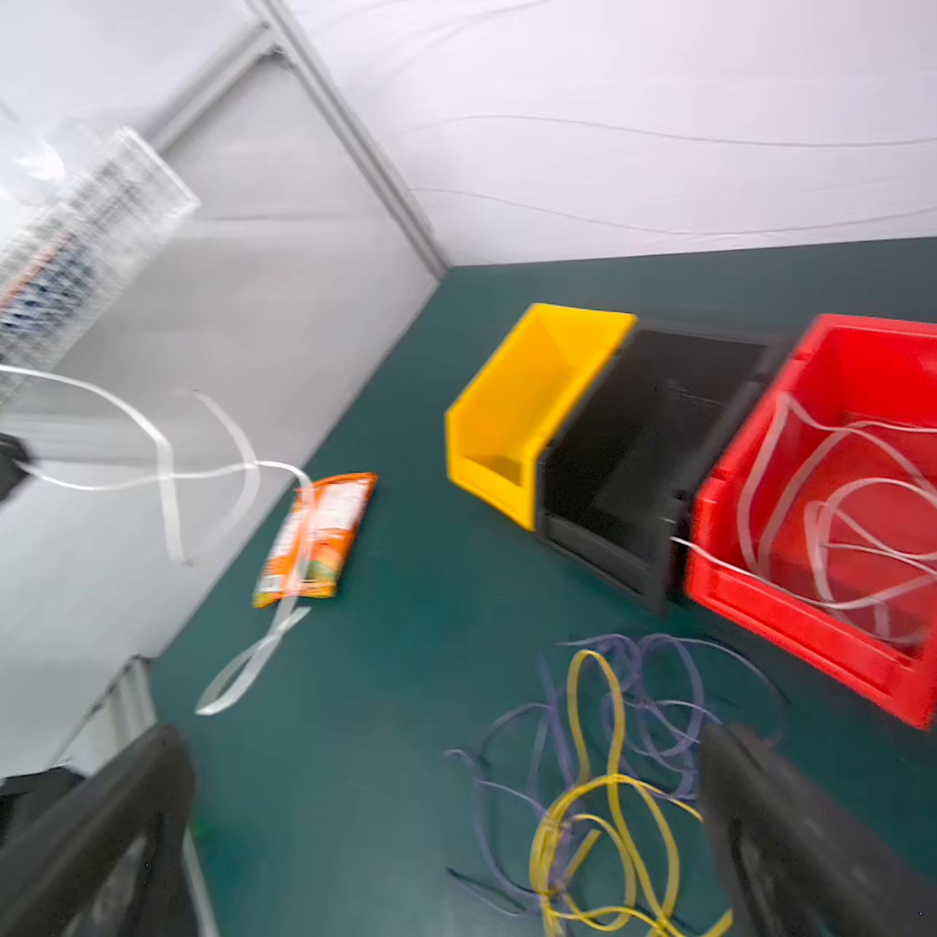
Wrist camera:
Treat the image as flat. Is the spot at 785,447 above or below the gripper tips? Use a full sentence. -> In the image, the spot at 785,447 is above the gripper tips.
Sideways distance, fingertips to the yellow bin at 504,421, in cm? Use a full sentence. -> To line the gripper up with the yellow bin at 504,421, it needs to move 6.2cm right.
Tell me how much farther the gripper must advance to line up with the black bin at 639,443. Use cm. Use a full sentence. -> The forward offset of the black bin at 639,443 from the gripper's fingertips along the gripper's axis is 35.0cm.
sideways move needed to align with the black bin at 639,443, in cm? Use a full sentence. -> The lateral move that lines the hand up with the black bin at 639,443 is 17.1cm right.
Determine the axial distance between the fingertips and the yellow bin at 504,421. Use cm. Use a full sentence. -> The axial distance from the jaws to the yellow bin at 504,421 is 41.7cm.
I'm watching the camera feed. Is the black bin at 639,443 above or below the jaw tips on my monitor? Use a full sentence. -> The black bin at 639,443 appears above the jaw tips in the photo.
